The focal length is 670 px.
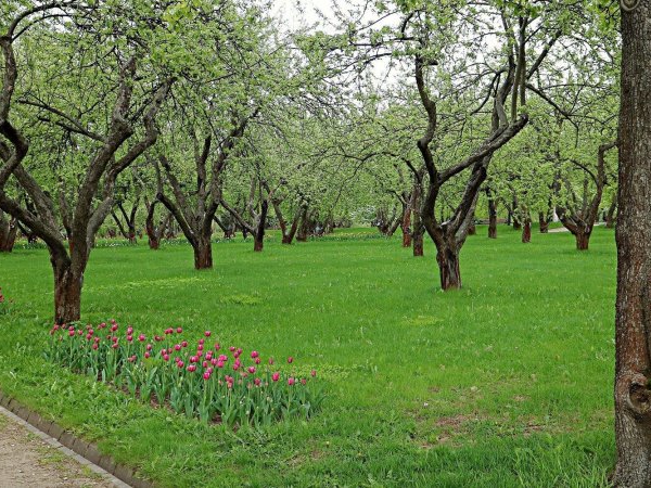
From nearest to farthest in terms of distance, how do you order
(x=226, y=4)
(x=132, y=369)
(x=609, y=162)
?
(x=132, y=369)
(x=226, y=4)
(x=609, y=162)

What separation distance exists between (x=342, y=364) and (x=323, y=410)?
2094 millimetres

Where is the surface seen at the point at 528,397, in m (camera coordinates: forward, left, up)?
(7.39, -2.21, -1.67)

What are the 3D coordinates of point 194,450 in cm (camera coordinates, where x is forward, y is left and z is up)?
(584, 114, -180)

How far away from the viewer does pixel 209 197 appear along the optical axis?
79.1 feet

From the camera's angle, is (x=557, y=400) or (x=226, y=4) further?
(x=226, y=4)

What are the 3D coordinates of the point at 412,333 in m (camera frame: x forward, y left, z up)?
(11.03, -1.42, -1.46)

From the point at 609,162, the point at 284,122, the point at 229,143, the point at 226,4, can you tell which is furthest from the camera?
the point at 609,162

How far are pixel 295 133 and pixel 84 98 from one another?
22.9 feet

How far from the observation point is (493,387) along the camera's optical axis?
7845 millimetres

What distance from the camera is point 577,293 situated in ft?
51.0

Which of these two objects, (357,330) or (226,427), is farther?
(357,330)

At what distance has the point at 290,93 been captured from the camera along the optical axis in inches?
577

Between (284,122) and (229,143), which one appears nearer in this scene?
(284,122)

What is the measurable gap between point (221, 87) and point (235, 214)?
1690 cm

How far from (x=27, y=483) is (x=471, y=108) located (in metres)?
15.8

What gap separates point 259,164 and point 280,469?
1802 cm

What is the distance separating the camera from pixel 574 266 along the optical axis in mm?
22309

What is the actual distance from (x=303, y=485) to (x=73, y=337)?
5.79 m

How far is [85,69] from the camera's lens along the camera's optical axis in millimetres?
13396

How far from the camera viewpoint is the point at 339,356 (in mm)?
9471

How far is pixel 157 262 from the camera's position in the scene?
28.4 m

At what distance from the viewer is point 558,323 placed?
1158 cm
